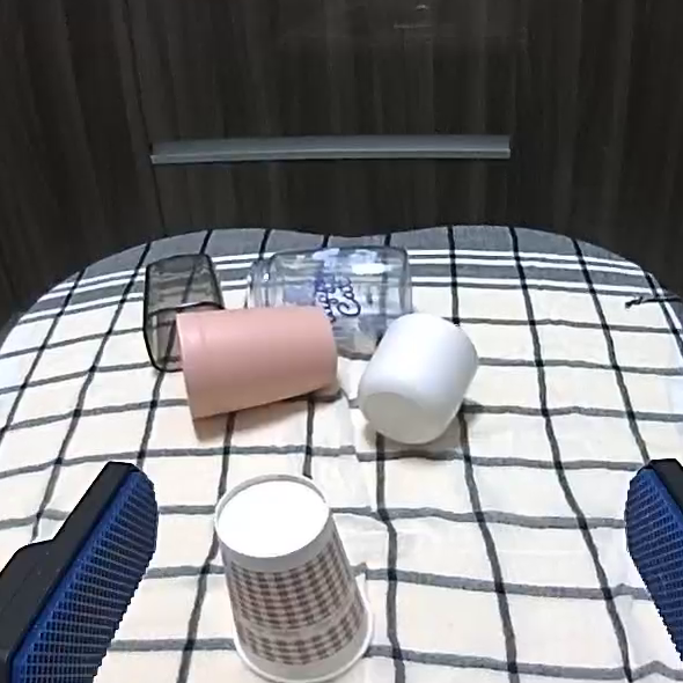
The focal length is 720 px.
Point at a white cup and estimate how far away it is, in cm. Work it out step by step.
Position in the image: (417, 377)
Opposite edges: (390, 442), (442, 317)
Size in the image = √((442 - 390)² + (442 - 317)²) = 135 px
True size ≈ 8.6 cm
Depth = focal length · true size / size in the image = 720 · 8.6 / 135 = 45.9 cm
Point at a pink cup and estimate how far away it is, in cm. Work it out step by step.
Position in the image: (259, 359)
Opposite edges: (181, 369), (334, 341)
Size in the image = √((334 - 181)² + (369 - 341)²) = 156 px
True size ≈ 10.4 cm
Depth = focal length · true size / size in the image = 720 · 10.4 / 156 = 48.0 cm
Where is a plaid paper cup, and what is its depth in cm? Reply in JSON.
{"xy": [292, 586], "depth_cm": 28.2}
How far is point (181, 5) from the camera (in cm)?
98.9
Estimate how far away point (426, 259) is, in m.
0.66
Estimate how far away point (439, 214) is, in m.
1.14
